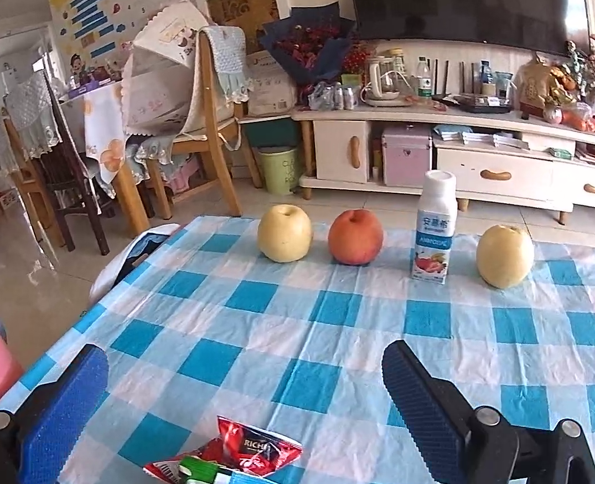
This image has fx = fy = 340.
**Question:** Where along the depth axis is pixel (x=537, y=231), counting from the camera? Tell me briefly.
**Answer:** The camera sees pixel (x=537, y=231) at a depth of 4.1 ft.

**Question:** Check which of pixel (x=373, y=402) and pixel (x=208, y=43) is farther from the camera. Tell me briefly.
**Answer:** From the camera's viewpoint, the farther of pixel (x=373, y=402) and pixel (x=208, y=43) is pixel (x=208, y=43).

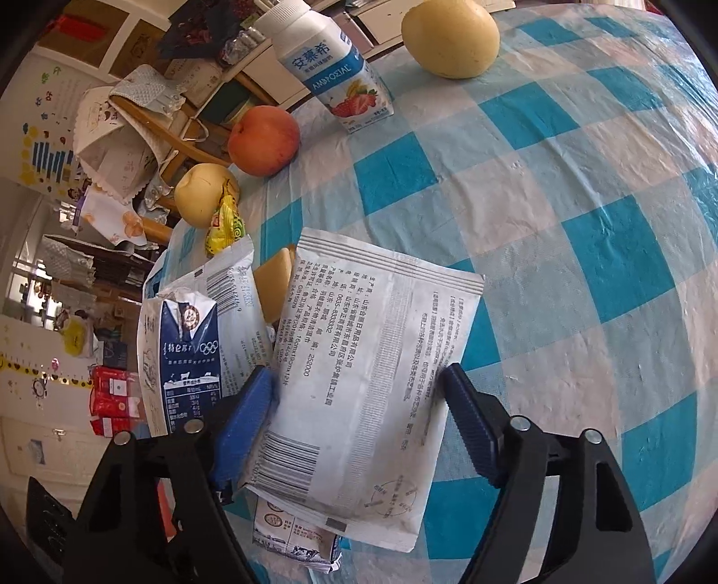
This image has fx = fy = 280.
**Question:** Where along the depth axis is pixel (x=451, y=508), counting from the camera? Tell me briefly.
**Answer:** The camera sees pixel (x=451, y=508) at a depth of 0.4 ft.

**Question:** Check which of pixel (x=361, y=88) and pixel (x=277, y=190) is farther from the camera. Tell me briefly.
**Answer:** From the camera's viewpoint, the farther of pixel (x=361, y=88) and pixel (x=277, y=190) is pixel (x=277, y=190).

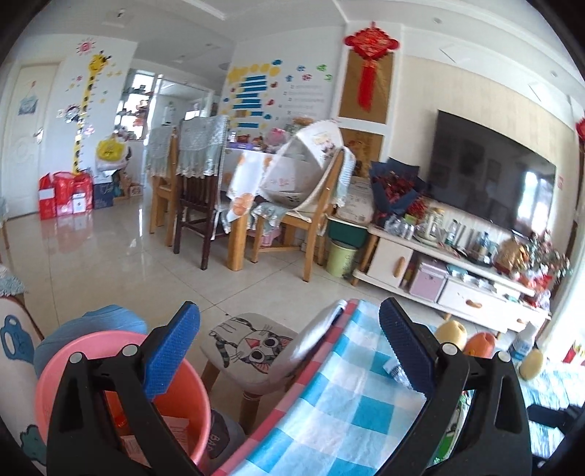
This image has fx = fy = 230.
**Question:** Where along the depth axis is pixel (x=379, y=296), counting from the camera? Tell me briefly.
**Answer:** The camera sees pixel (x=379, y=296) at a depth of 4.8 ft.

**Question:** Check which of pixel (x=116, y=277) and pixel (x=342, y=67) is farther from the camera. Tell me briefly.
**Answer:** From the camera's viewpoint, the farther of pixel (x=116, y=277) and pixel (x=342, y=67) is pixel (x=342, y=67).

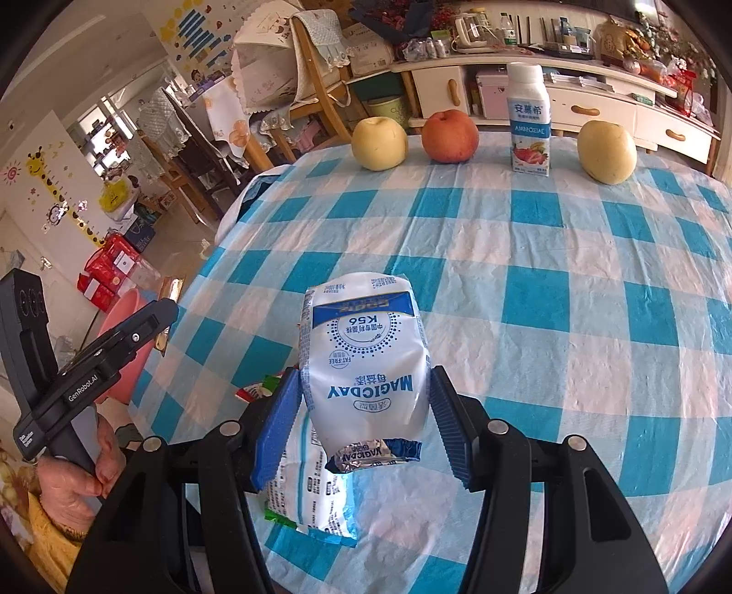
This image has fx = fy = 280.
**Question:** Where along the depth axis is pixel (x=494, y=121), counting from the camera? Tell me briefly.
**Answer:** The camera sees pixel (x=494, y=121) at a depth of 3.4 ft.

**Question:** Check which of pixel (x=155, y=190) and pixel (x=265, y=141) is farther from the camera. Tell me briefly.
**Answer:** From the camera's viewpoint, the farther of pixel (x=155, y=190) and pixel (x=265, y=141) is pixel (x=155, y=190).

